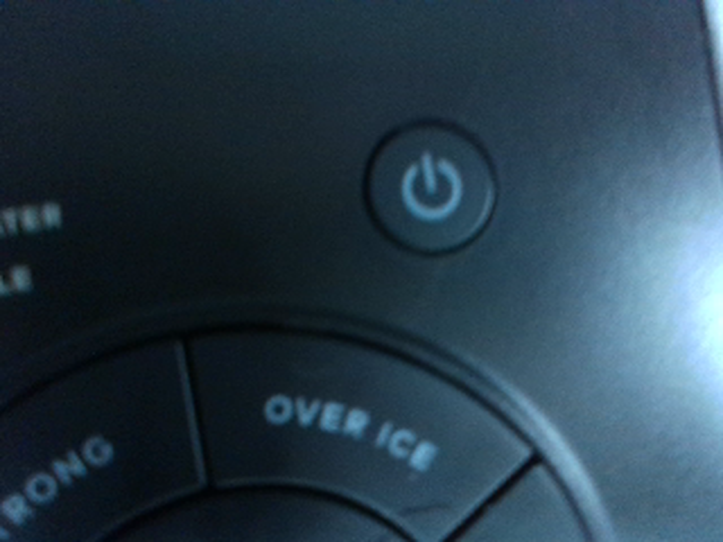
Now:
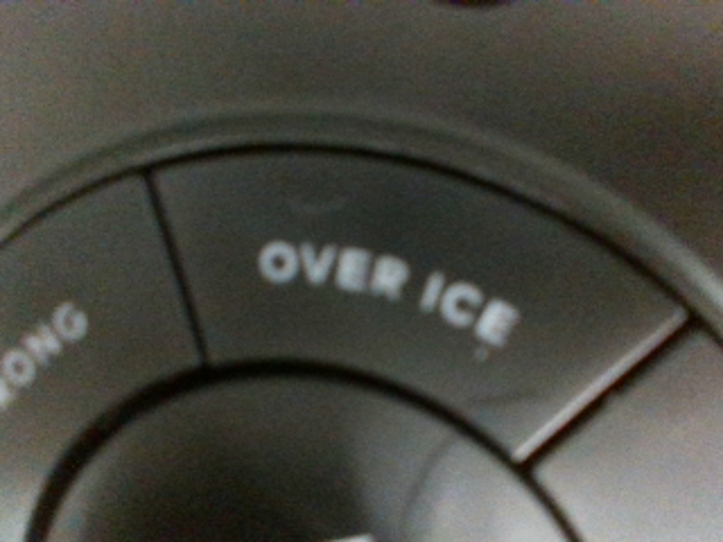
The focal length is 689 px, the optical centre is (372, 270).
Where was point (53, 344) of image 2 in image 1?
[79, 469]
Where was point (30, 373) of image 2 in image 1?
[51, 494]
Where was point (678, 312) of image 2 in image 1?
[528, 451]
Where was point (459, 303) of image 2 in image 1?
[401, 442]
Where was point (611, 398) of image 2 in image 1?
[487, 508]
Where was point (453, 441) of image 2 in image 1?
[388, 537]
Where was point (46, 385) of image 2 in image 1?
[64, 503]
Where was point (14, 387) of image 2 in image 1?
[34, 505]
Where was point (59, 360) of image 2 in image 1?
[83, 483]
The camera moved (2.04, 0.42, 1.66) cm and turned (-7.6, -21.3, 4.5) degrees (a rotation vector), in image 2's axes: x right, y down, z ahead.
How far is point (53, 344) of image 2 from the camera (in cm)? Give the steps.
In image 1: (79, 469)
Lens distortion: small
With the camera's turn undone = (79, 469) rotated by (7.6, 21.3, -4.5) degrees = (366, 372)
Shift in x = 366 - 53 = 313 px
Pixels from centre = 366 - 372 = -6 px
Depth = (focal length · move right - pixels from centre · move ahead) / shift = (689 · 2.04 - (-6) · 1.66) / 313 = (1405.56 - (-9.96)) / 313 = 1415.52 / 313 = 4.5 cm
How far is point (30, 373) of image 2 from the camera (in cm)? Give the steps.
In image 1: (51, 494)
Lens distortion: small
With the camera's turn undone = (51, 494) rotated by (7.6, 21.3, -4.5) degrees = (346, 393)
Shift in x = 346 - 30 = 316 px
Pixels from centre = 346 - 372 = -26 px
Depth = (focal length · move right - pixels from centre · move ahead) / shift = (689 · 2.04 - (-26) · 1.66) / 316 = (1405.56 - (-43.16)) / 316 = 1448.72 / 316 = 4.6 cm
